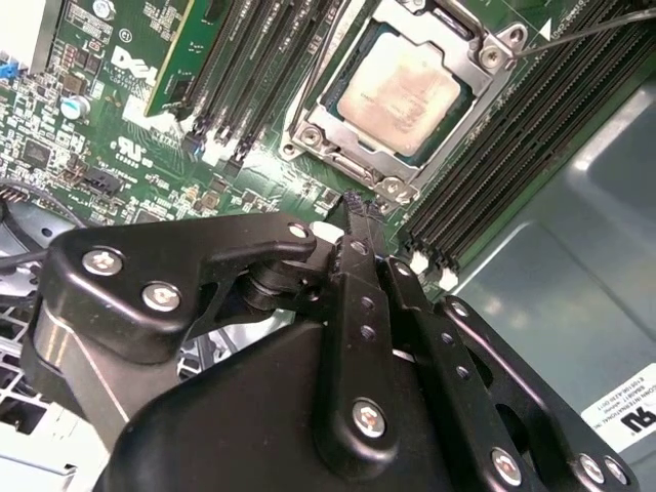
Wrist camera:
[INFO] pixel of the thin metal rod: (600,29)
